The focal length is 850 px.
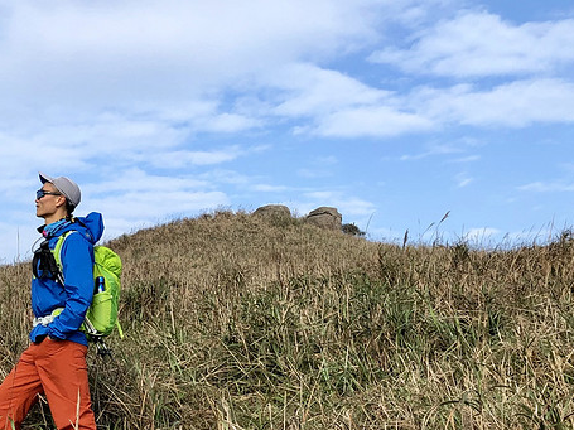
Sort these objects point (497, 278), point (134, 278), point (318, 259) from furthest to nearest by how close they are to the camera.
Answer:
point (318, 259)
point (134, 278)
point (497, 278)

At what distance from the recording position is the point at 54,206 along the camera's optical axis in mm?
5888

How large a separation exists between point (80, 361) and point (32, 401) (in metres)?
0.57

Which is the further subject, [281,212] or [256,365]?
[281,212]

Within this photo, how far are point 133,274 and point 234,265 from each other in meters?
1.63

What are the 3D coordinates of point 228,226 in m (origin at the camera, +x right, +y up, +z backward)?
(-1.62, -0.31, -23.29)

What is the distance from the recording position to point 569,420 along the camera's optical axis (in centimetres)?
506

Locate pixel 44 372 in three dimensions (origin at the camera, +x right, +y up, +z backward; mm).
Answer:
(-1596, -1037, -5563)

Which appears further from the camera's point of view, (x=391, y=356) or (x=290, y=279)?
(x=290, y=279)

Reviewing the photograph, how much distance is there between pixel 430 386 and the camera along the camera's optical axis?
6180mm

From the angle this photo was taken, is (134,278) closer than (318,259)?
Yes

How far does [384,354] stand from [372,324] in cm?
54

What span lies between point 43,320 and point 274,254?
41.9ft

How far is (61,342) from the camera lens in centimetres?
561

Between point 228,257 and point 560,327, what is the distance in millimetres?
8541

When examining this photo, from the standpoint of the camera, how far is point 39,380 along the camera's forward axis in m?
5.71

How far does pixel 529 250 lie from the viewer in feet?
38.4

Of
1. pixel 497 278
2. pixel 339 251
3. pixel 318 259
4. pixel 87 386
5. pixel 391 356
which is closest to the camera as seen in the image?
pixel 87 386

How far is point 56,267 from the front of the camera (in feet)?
18.6

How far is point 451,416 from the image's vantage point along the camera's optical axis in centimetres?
542

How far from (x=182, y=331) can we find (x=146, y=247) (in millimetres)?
12895

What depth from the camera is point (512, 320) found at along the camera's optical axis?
322 inches

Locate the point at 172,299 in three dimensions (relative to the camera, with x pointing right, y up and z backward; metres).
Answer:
(-1.44, -1.04, -10.57)
